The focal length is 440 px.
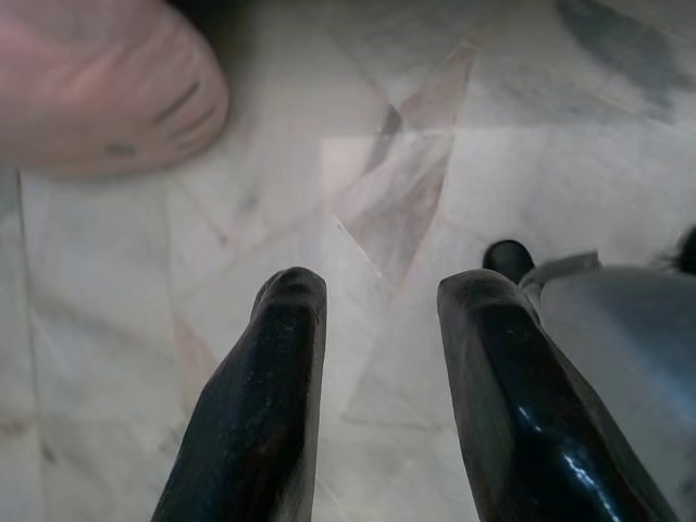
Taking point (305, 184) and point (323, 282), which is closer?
point (323, 282)

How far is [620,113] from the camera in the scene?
1.853 feet

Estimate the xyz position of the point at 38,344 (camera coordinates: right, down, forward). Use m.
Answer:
(-0.583, 0.160, 0.823)

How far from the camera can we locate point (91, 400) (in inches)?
31.95

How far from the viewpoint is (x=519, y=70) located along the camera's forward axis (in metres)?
0.58

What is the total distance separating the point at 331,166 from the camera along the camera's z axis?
63.6 cm

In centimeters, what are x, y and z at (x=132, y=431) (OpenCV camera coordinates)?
(-39.4, 31.4, 79.7)

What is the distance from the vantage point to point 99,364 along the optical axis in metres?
0.80

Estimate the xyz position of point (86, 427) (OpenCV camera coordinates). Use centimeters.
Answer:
(-49.2, 31.7, 82.0)

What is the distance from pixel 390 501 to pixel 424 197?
0.45 m

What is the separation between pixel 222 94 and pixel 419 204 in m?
0.30

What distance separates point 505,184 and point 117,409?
0.77m

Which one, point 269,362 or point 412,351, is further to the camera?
point 412,351

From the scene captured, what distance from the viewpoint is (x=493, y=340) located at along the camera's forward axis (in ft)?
0.22

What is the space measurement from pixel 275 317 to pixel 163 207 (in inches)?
27.29

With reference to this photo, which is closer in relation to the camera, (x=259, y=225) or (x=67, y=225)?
(x=259, y=225)

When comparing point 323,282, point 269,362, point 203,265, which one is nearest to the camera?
point 269,362

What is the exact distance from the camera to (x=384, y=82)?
0.62 m

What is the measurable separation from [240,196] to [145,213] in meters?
0.17

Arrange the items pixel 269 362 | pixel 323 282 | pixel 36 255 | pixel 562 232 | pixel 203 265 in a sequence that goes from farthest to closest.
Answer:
1. pixel 36 255
2. pixel 203 265
3. pixel 562 232
4. pixel 323 282
5. pixel 269 362

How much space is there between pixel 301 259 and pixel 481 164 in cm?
28.7

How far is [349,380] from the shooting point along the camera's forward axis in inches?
25.45

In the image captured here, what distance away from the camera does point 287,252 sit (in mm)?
654
